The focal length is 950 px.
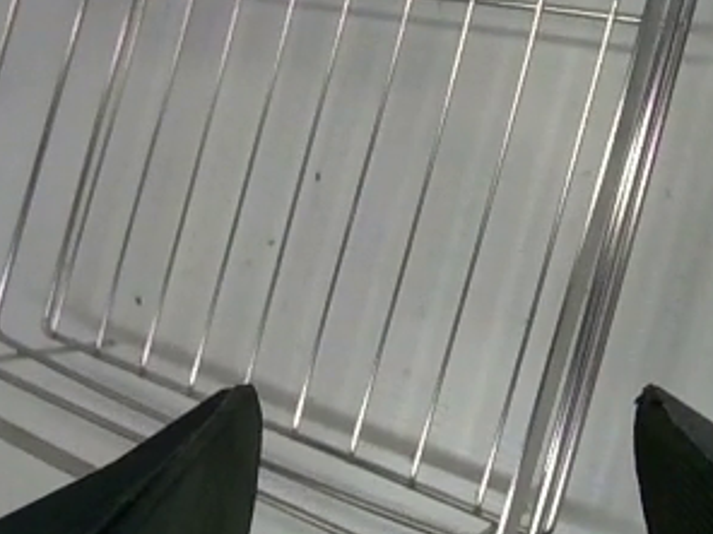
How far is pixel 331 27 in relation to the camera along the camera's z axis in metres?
0.45

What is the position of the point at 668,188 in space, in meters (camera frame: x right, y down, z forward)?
(0.120, -0.030, 0.353)

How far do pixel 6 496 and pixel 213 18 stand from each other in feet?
0.91

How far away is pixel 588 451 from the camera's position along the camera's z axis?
359 millimetres

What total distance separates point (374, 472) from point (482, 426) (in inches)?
2.13

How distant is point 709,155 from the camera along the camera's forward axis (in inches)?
13.64

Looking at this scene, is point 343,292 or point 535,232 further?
point 343,292

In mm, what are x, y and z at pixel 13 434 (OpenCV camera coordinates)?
(-130, 64, 376)

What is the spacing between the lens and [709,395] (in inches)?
13.26

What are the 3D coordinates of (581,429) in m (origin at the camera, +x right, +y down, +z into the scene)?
(0.086, 0.062, 0.356)

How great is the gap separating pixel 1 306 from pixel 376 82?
10.19 inches

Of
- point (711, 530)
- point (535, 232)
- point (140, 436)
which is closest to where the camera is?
point (711, 530)

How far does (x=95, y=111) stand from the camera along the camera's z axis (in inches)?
20.68

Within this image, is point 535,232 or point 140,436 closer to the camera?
point 535,232

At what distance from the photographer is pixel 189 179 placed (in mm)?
483

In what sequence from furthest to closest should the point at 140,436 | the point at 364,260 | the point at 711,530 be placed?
the point at 140,436 → the point at 364,260 → the point at 711,530

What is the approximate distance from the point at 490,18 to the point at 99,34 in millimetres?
235

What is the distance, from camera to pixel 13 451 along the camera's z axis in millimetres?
530

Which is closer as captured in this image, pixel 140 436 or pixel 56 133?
pixel 140 436

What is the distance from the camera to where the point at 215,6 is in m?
0.49

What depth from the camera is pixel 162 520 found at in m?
0.10

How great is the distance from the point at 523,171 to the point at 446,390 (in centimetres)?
9.6

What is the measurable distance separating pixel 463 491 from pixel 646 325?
0.10 m
